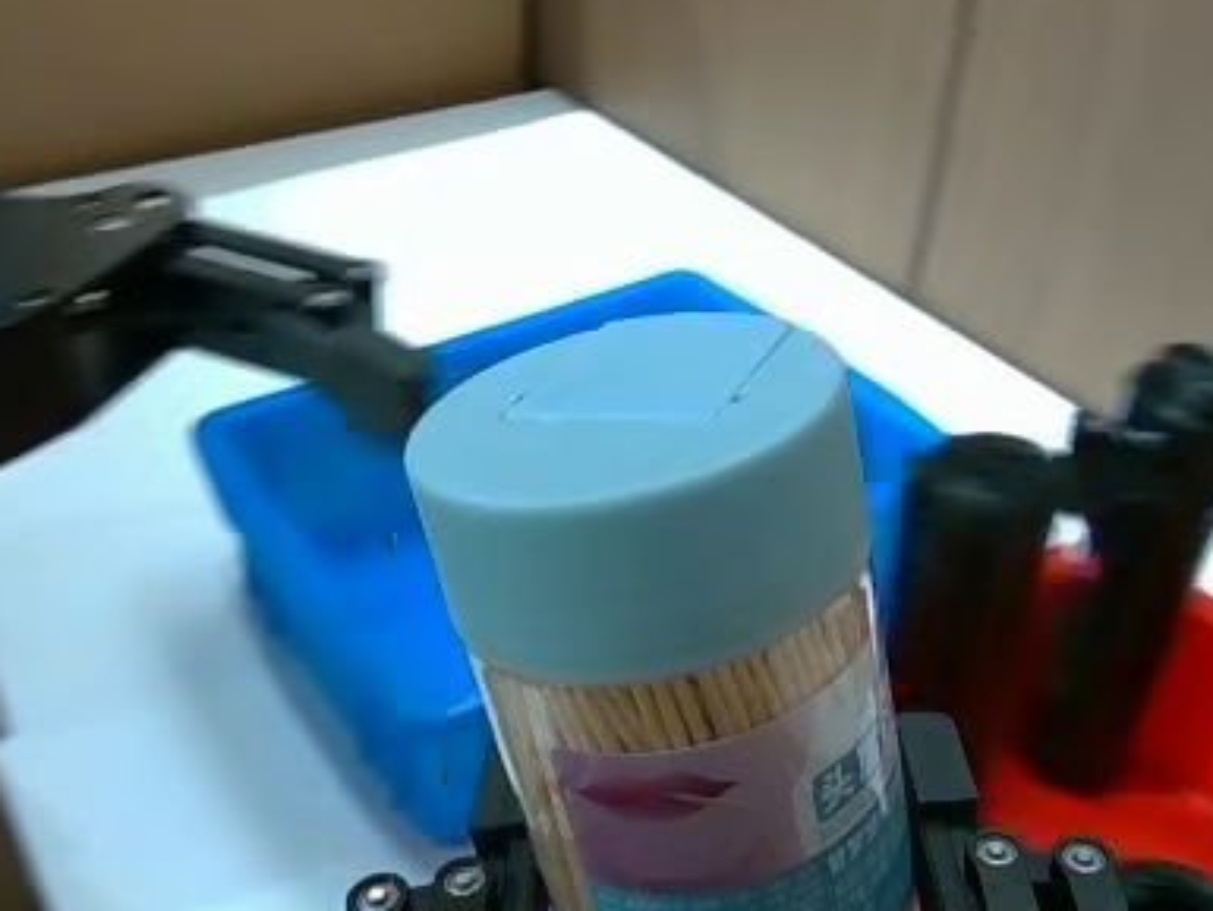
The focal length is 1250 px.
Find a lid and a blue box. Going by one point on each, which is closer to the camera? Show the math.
Lid: pixel (641, 490), depth: about 11.0 cm
Blue box: pixel (316, 499), depth: about 48.2 cm
Depths: 11.0 < 48.2
Closer to the camera: lid
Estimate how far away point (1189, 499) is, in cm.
35.7
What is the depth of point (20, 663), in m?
0.437
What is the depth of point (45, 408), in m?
0.199
